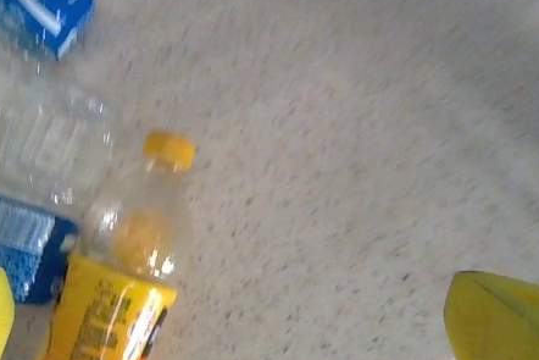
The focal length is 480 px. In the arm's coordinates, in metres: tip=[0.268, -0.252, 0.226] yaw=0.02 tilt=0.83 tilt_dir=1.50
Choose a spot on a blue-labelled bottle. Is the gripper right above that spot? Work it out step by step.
Blue-labelled bottle: pixel (33, 7)
Where the gripper would land: (194, 292)
Gap right in the image ≈ -0.102 m
Gap up in the image ≈ 0.157 m
Image right, in the arm's axes = (cos(yaw), sin(yaw)) = (cos(0.02), sin(0.02)) = (1.000, 0.020)
Image up, in the arm's axes = (-sin(yaw), cos(yaw)) = (-0.020, 1.000)
Move = gap right × image right + gap up × image up = -0.102 × (1.000, 0.020) + 0.157 × (-0.020, 1.000) = (-0.105, 0.155) m
New position = tip + move = (0.268, -0.252) + (-0.105, 0.155) = (0.163, -0.097) m
Length of the move = √((-0.105)² + 0.155²) = 0.187 m
Lined up (within 0.02 m)? 0.187 ≥ 0.02, so no
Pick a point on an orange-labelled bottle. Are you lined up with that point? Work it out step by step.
Orange-labelled bottle: pixel (115, 297)
Where the gripper would land: (194, 292)
Gap right in the image ≈ -0.040 m
Gap up in the image ≈ -0.002 m
Image right, in the arm's axes = (cos(yaw), sin(yaw)) = (cos(0.02), sin(0.02)) = (1.000, 0.020)
Image up, in the arm's axes = (-sin(yaw), cos(yaw)) = (-0.020, 1.000)
Move = gap right × image right + gap up × image up = -0.040 × (1.000, 0.020) + (-0.002) × (-0.020, 1.000) = (-0.040, -0.003) m
New position = tip + move = (0.268, -0.252) + (-0.040, -0.003) = (0.228, -0.255) m
Length of the move = √((-0.040)² + (-0.003)²) = 0.040 m
Lined up (within 0.02 m)? 0.040 ≥ 0.02, so no
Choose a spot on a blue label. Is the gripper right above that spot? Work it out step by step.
Blue label: pixel (7, 236)
Where the gripper would land: (194, 292)
Gap right in the image ≈ -0.096 m
Gap up in the image ≈ 0.026 m
Image right, in the arm's axes = (cos(yaw), sin(yaw)) = (cos(0.02), sin(0.02)) = (1.000, 0.020)
Image up, in the arm's axes = (-sin(yaw), cos(yaw)) = (-0.020, 1.000)
Move = gap right × image right + gap up × image up = -0.096 × (1.000, 0.020) + 0.026 × (-0.020, 1.000) = (-0.097, 0.024) m
New position = tip + move = (0.268, -0.252) + (-0.097, 0.024) = (0.171, -0.228) m
Length of the move = √((-0.097)² + 0.024²) = 0.100 m
Lined up (within 0.02 m)? 0.100 ≥ 0.02, so no
